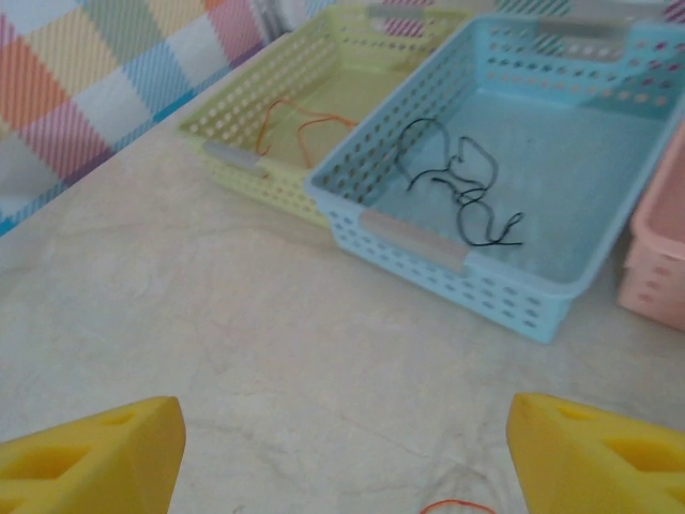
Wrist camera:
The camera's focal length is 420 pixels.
From the lens, point (486, 211) is about 37 cm away.
The distance between the lens and point (216, 392) is 33 cm.
Seen from the camera, of point (405, 465) and point (212, 164) the further one is point (212, 164).
Weighing point (230, 112) against point (609, 34) for camera distance, the nearer is point (609, 34).
Point (227, 224) sits 45 cm from the camera.
Measured point to point, point (230, 112) and point (212, 164) are 8 cm apart.
